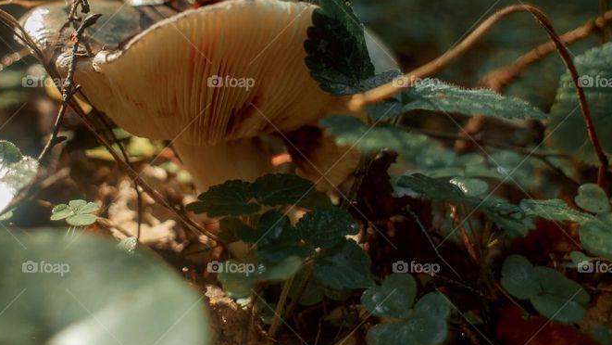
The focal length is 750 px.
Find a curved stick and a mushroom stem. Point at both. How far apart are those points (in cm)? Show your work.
Curved stick: pixel (467, 46), depth ≈ 20.4 cm
Mushroom stem: pixel (223, 161), depth ≈ 23.6 cm
Difference across the image ≈ 7.4 cm
Depth difference = 23.6 - 20.4 = 3.2 cm
Distance = √(difference across the image² + depth difference²) = √(7.4² + 3.2²) = 8.1 cm
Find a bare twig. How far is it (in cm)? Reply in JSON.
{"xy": [530, 59], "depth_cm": 26.1}
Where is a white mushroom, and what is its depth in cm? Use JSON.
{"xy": [207, 73], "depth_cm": 20.4}
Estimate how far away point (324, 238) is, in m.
0.167
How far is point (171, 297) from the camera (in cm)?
13.9
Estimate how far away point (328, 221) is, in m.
0.169
